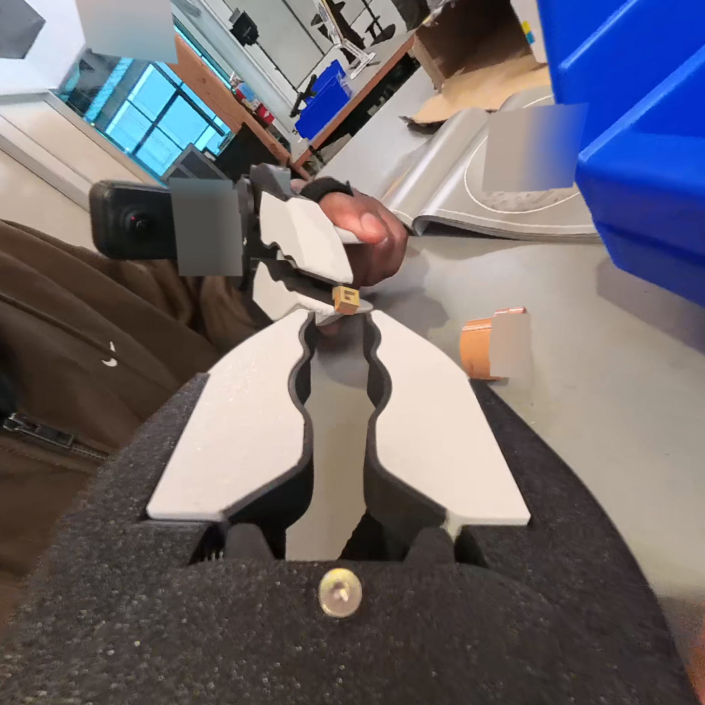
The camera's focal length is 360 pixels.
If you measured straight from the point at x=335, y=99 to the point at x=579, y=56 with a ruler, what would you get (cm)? 188.7 cm
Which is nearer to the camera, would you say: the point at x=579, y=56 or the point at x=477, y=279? the point at x=579, y=56
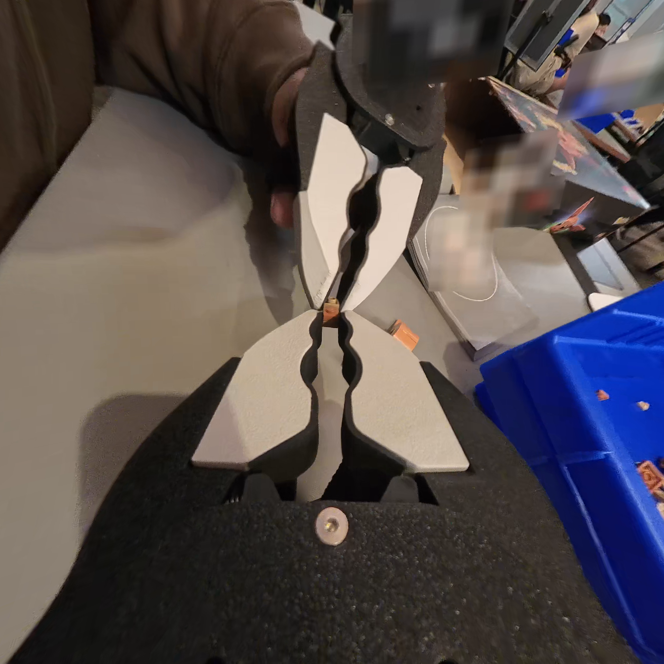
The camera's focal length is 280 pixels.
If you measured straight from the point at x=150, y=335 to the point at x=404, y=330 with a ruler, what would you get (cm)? 15.4 cm
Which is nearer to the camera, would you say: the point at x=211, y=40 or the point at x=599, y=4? the point at x=211, y=40
